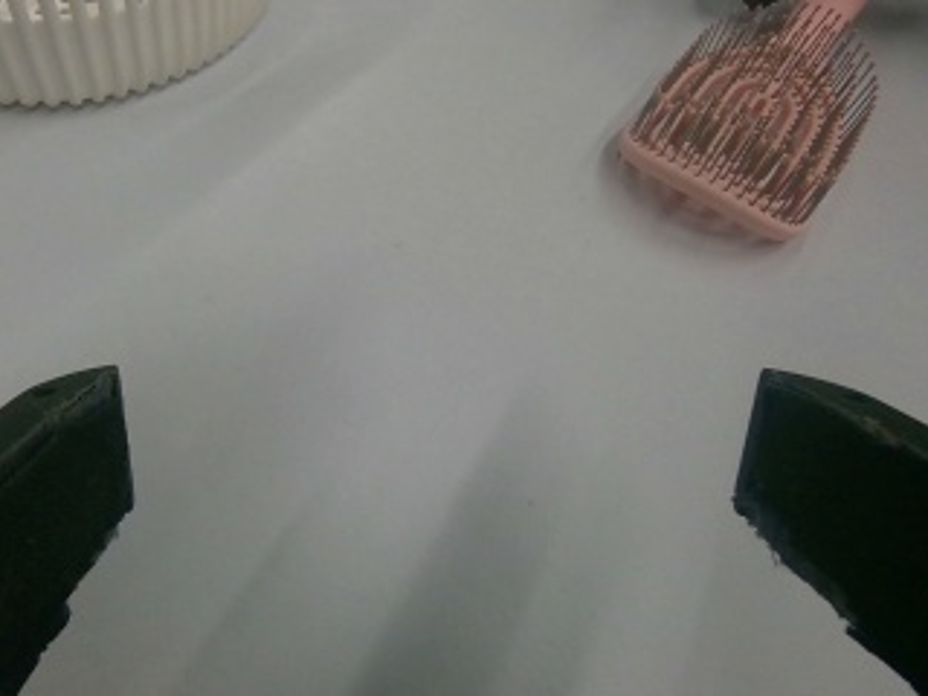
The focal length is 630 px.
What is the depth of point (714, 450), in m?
0.167
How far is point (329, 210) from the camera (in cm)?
19.9
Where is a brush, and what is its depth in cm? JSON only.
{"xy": [740, 134], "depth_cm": 22.9}
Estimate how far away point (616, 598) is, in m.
0.140
